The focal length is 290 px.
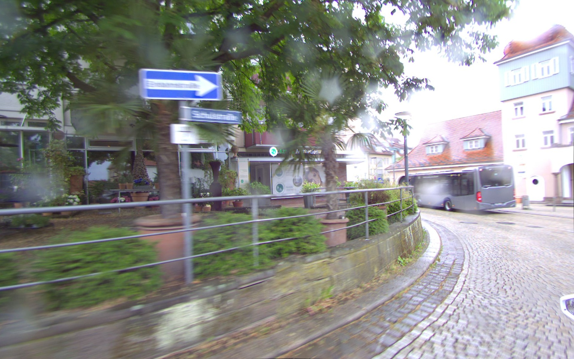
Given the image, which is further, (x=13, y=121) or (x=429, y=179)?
(x=429, y=179)

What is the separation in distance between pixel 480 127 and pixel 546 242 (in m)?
31.6

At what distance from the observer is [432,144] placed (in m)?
38.3

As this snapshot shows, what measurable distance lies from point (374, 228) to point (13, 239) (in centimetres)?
692

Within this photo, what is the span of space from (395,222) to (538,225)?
10975mm

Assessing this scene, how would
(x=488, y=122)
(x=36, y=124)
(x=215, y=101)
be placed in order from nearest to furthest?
(x=215, y=101)
(x=36, y=124)
(x=488, y=122)

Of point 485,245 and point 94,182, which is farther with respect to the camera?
point 94,182

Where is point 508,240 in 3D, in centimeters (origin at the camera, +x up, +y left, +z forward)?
(-173, -677, 908)

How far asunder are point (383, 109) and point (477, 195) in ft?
54.8

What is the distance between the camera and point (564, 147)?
2359 cm

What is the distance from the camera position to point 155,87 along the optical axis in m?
3.12

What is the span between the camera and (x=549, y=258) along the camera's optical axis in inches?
266

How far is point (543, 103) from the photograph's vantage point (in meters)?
27.0

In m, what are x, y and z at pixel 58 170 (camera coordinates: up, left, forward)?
(0.33, 7.33, 9.33)

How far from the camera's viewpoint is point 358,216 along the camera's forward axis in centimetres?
558

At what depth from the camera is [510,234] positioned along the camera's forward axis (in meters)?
10.4

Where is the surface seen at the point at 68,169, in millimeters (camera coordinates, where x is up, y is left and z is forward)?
(425, 8261, 10988)

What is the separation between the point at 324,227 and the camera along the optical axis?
4.85 metres

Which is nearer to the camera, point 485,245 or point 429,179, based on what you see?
point 485,245

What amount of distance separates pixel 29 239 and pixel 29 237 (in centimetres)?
25

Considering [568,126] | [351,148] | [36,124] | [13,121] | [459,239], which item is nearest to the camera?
[351,148]

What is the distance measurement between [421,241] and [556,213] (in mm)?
13851

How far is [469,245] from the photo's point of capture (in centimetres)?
816
